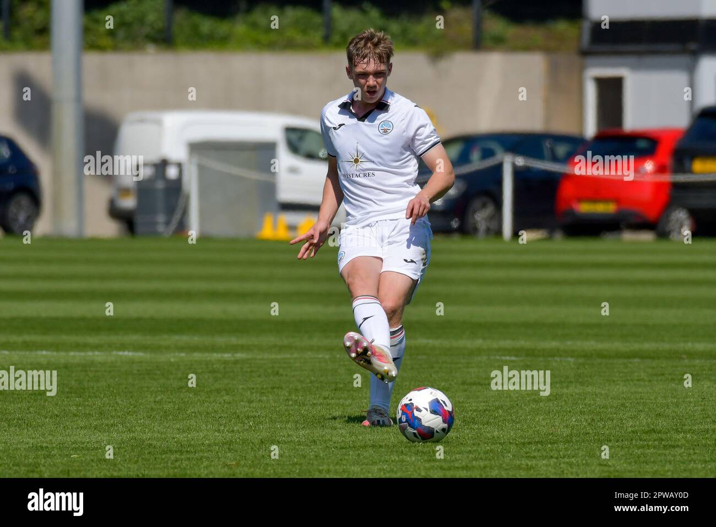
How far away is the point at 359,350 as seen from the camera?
7.28 meters

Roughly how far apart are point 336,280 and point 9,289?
395cm

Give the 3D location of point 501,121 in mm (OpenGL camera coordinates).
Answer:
(3137, 3113, -33906)

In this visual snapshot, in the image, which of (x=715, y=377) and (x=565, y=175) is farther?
(x=565, y=175)

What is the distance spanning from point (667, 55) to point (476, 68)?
4137 mm

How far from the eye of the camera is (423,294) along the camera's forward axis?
56.6ft

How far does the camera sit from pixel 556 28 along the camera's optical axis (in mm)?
35969

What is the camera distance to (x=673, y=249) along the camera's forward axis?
878 inches

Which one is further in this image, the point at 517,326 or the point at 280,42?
the point at 280,42

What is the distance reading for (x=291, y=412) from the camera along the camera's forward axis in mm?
8758

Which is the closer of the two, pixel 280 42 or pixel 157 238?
pixel 157 238

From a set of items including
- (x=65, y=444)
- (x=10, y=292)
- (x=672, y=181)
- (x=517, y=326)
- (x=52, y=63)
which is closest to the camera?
(x=65, y=444)

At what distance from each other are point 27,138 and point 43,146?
1.39 feet

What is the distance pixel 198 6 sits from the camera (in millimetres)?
36688

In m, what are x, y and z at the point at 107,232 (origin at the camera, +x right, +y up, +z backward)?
(-5.44, 0.68, -33.69)

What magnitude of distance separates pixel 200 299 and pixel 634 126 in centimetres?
1970

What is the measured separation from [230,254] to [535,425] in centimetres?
1430

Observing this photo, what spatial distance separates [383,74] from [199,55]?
26.7 m

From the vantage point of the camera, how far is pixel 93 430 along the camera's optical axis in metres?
8.09

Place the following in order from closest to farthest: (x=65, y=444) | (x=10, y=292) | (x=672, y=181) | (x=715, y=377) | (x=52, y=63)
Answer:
(x=65, y=444) < (x=715, y=377) < (x=10, y=292) < (x=672, y=181) < (x=52, y=63)

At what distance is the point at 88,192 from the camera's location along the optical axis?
3372 cm

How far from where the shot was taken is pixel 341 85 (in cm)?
3384

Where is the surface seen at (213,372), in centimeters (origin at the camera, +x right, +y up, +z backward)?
(-99, -75, -1070)
